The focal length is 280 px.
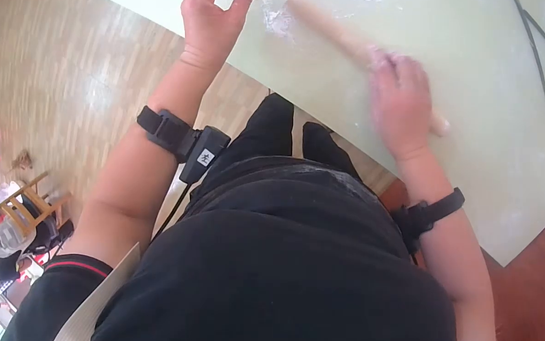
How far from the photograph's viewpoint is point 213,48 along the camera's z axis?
0.268m

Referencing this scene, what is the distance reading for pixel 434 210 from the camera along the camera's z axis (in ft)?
1.031

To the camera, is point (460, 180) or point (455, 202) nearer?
point (455, 202)

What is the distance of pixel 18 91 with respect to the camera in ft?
4.122

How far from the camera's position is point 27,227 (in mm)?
1191

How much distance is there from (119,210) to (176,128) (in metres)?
0.110

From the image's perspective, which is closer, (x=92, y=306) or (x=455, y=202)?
(x=92, y=306)

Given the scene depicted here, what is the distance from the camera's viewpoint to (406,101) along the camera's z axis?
29.9 cm

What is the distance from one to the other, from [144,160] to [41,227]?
1.641 metres

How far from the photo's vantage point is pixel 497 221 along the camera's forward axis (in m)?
0.423

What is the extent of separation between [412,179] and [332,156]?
639 mm

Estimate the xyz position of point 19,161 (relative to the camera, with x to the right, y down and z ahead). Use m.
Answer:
(-1.783, -0.061, 1.392)

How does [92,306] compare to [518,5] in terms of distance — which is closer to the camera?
[92,306]

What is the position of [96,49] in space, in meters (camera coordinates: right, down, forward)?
(-0.859, -0.587, 1.091)

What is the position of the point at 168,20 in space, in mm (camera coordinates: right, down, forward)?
(-152, -220, 351)

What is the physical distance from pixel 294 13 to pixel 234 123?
888mm

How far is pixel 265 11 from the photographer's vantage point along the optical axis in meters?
0.333

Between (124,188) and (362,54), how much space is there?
1.086 ft

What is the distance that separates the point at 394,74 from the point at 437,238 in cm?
20.2

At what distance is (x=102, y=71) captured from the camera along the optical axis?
1.136 m

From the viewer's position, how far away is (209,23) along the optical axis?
0.250 meters
